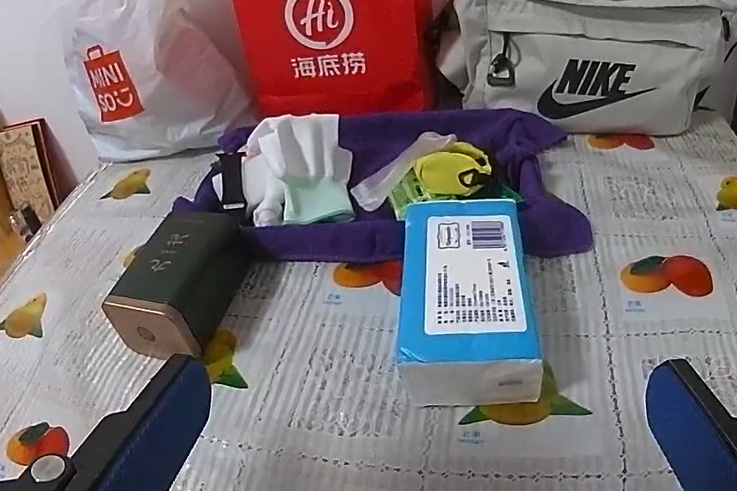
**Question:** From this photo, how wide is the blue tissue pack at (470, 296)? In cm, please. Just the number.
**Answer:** 8.9

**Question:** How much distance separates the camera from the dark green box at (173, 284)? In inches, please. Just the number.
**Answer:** 14.1

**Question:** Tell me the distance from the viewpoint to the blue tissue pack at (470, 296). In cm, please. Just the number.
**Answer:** 33.6

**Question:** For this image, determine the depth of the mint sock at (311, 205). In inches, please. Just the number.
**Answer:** 19.7

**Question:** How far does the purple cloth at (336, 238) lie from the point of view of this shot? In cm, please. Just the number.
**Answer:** 44.2

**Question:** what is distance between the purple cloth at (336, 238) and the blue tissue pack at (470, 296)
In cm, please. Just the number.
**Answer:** 15.4

